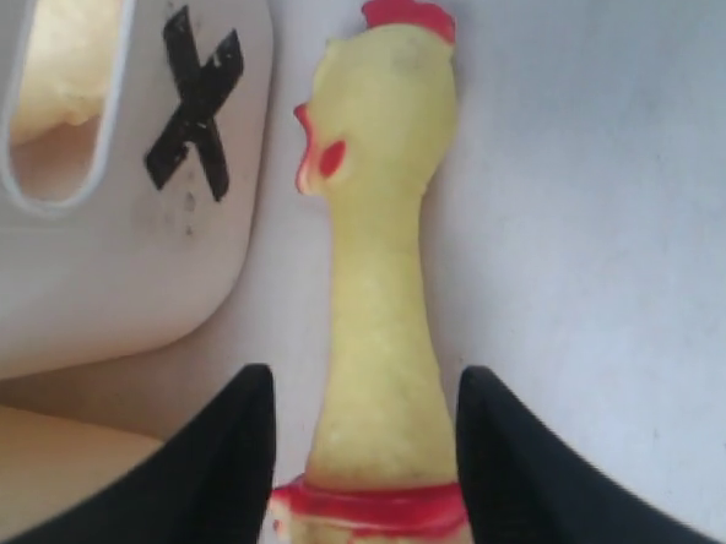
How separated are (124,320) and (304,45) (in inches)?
4.86

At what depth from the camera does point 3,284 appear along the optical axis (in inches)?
4.57

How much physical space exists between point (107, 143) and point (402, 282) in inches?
3.25

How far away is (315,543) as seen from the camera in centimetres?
13.6

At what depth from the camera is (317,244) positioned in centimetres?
21.6

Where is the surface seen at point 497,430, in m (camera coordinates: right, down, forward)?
(0.020, 0.024, 0.092)

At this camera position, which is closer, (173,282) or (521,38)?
(173,282)

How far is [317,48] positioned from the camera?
0.224m

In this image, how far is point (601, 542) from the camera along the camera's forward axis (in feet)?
0.213

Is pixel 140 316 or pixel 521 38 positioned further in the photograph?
pixel 521 38

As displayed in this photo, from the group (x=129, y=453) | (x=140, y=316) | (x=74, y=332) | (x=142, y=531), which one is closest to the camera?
(x=142, y=531)

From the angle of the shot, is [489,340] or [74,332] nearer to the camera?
[74,332]

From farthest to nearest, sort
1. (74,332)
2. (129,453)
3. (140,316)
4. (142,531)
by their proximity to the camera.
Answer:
1. (129,453)
2. (140,316)
3. (74,332)
4. (142,531)

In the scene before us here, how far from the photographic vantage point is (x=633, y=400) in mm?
185

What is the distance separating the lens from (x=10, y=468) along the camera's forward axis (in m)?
0.160

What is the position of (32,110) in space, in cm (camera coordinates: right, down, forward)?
(-11.3, -5.5, 20.7)

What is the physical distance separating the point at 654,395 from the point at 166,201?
0.151 metres

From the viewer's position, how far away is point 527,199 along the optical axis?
198 millimetres

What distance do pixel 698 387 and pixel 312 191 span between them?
130mm

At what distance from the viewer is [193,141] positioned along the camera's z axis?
16.9 cm

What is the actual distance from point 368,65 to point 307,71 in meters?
0.051

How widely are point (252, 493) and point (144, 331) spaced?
9.4 centimetres

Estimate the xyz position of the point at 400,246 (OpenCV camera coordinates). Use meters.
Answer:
(0.011, -0.007, 0.172)
